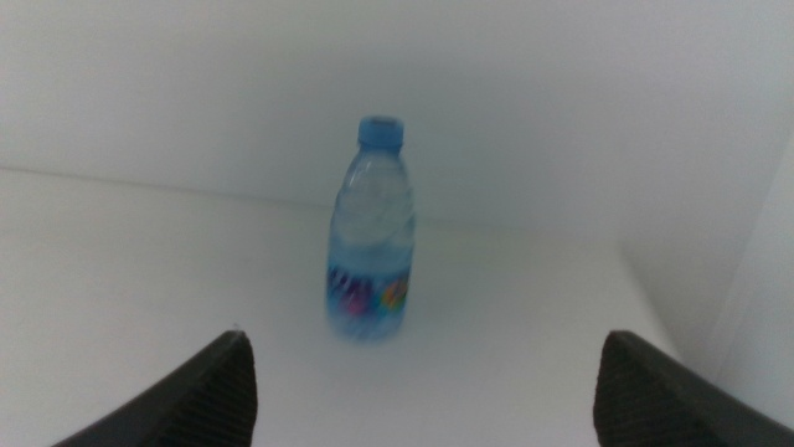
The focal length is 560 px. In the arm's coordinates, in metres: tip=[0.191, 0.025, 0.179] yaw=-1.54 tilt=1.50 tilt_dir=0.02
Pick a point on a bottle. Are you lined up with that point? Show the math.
Bottle: at (370, 241)
Where the gripper would land if lowered straight down: below the image
Error right in the image ≈ -0.015 m
Error up in the image ≈ 0.266 m
Image right, in the arm's axes = (cos(yaw), sin(yaw)) = (cos(-1.54), sin(-1.54)) = (0.031, -1.000)
Image up, in the arm's axes = (-sin(yaw), cos(yaw)) = (1.000, 0.031)
Move = error right * image right + error up * image up = -0.015 * (0.031, -1.000) + 0.266 * (1.000, 0.031) = (0.266, 0.023) m
Goal = tip + move = (0.191, 0.025) + (0.266, 0.023) = (0.457, 0.048) m
Length of the move = sqrt(0.266^2 + 0.023^2) = 0.267 m
Lined up (within 0.02 m)? 0.267 >= 0.02, so no
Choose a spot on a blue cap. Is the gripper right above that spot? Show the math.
Blue cap: at (379, 129)
Where the gripper would land if lowered straight down: below the image
Error right in the image ≈ -0.017 m
Error up in the image ≈ 0.280 m
Image right, in the arm's axes = (cos(yaw), sin(yaw)) = (cos(-1.54), sin(-1.54)) = (0.031, -1.000)
Image up, in the arm's axes = (-sin(yaw), cos(yaw)) = (1.000, 0.031)
Move = error right * image right + error up * image up = -0.017 * (0.031, -1.000) + 0.280 * (1.000, 0.031) = (0.279, 0.026) m
Goal = tip + move = (0.191, 0.025) + (0.279, 0.026) = (0.470, 0.051) m
Length of the move = sqrt(0.279^2 + 0.026^2) = 0.280 m
Lined up (within 0.02 m)? 0.280 >= 0.02, so no
